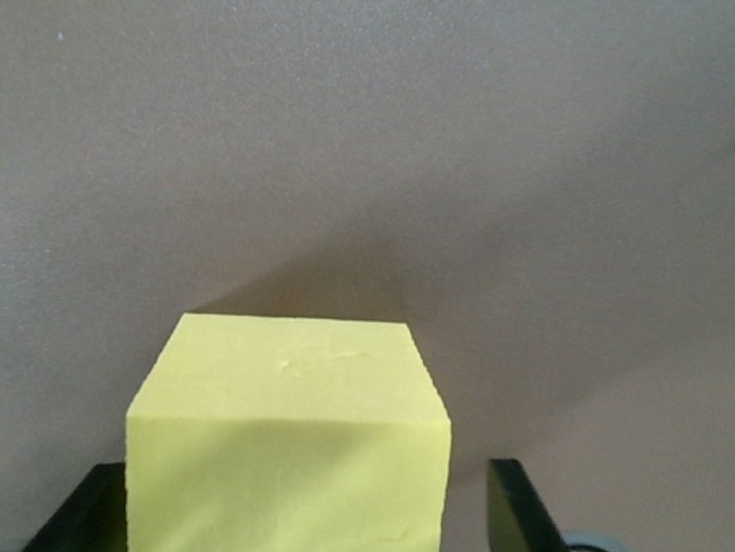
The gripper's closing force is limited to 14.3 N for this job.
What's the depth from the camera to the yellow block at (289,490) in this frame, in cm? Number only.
12.6

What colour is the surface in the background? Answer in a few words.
Greyish brown

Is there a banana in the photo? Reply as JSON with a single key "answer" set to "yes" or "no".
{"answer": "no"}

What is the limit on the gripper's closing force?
The gripper's closing force is limited to 14.3 N.

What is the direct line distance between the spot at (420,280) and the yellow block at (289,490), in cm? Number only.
7.1

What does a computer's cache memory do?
It keeps frequently used data close to the processor so that it can be reached faster.

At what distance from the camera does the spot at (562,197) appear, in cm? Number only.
17.5

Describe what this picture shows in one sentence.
A pale yellow, boxy object sits between two dark gripper fingers at the bottom of the view, against a plain greyish-brown surface with soft shadows.

